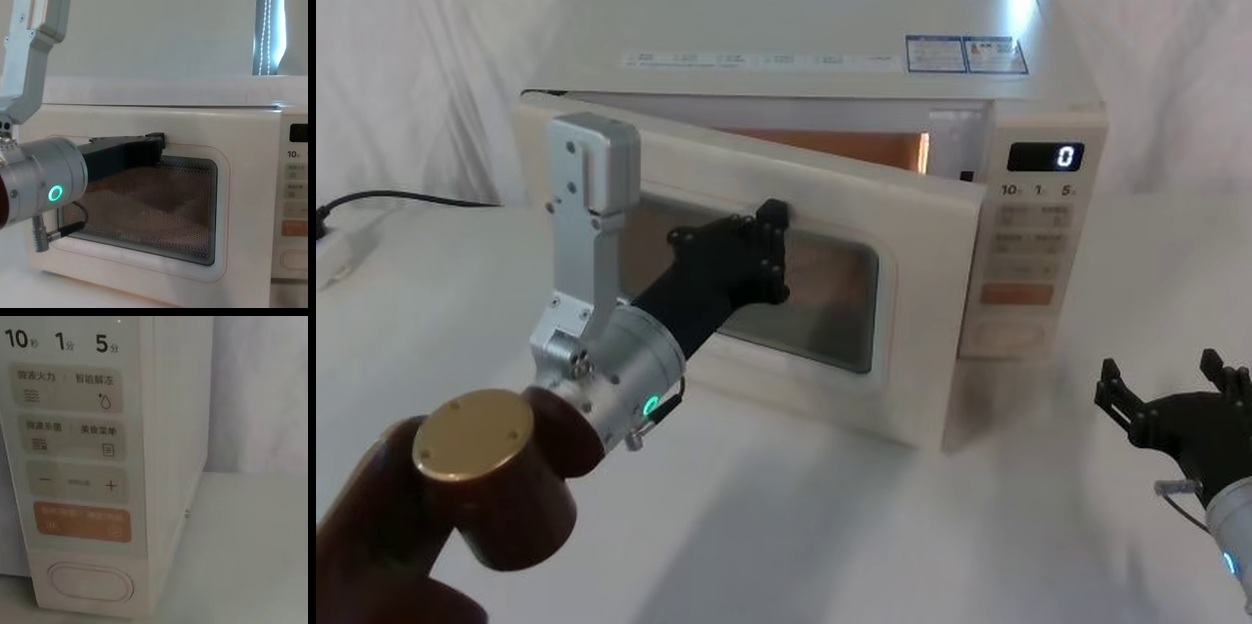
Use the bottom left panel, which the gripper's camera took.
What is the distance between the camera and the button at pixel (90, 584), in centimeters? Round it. 27 centimeters.
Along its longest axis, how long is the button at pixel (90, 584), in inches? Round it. 2 inches.
